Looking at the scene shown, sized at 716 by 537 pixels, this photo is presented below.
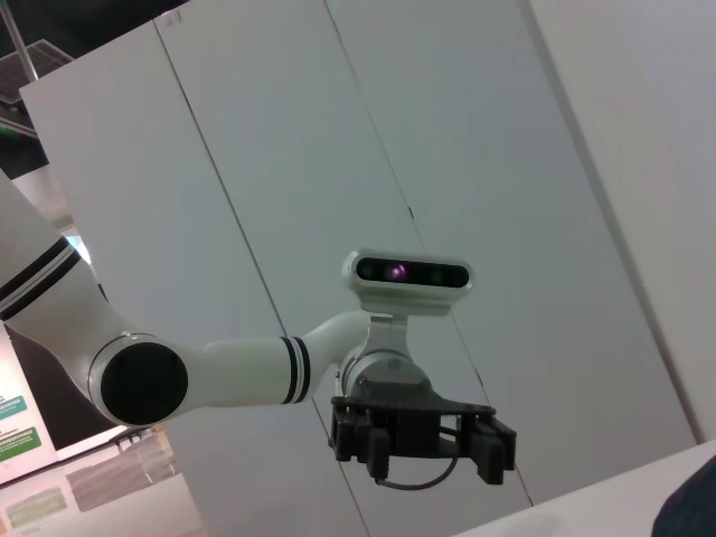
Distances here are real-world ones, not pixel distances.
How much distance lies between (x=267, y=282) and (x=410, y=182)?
1.290ft

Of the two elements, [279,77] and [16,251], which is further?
[279,77]

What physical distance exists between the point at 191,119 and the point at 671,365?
46.22 inches

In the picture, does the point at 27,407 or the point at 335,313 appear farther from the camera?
the point at 27,407

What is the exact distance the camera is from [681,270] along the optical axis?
3.821 ft

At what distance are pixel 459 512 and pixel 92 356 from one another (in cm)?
124.8

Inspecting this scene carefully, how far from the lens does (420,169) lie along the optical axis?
148.8 cm

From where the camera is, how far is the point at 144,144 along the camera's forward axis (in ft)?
5.022

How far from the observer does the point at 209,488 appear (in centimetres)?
158.3

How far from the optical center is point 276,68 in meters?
1.492

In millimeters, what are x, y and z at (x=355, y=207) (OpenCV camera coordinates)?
(-23, -141, 1510)

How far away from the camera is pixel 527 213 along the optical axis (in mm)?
1468

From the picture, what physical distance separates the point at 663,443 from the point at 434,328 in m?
0.549

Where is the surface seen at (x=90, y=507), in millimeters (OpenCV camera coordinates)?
(-1715, 1475, 4259)

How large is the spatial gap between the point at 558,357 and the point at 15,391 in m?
4.264

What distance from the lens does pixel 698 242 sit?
1.047m

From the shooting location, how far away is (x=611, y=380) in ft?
4.871

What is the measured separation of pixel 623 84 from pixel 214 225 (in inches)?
35.38

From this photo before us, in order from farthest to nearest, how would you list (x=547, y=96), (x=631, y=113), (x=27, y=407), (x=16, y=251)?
(x=27, y=407)
(x=547, y=96)
(x=631, y=113)
(x=16, y=251)

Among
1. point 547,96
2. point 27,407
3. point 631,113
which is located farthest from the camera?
point 27,407

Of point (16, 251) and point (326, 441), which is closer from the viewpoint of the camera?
point (16, 251)

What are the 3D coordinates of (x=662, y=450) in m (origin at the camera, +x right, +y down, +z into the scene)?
(0.644, 0.390, 1.483)

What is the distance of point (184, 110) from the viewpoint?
4.977 feet
